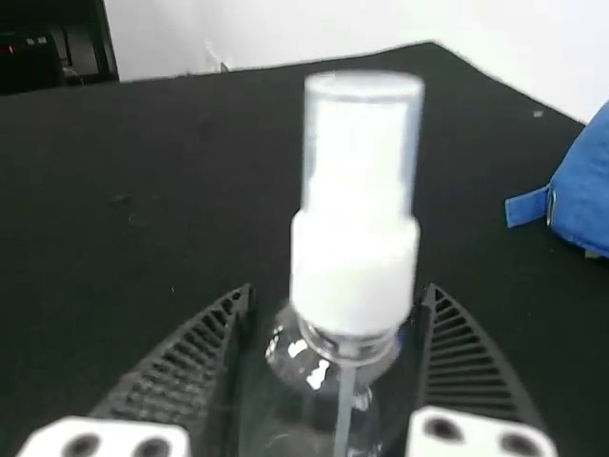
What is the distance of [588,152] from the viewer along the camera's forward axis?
0.806ft

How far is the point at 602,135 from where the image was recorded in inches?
9.42
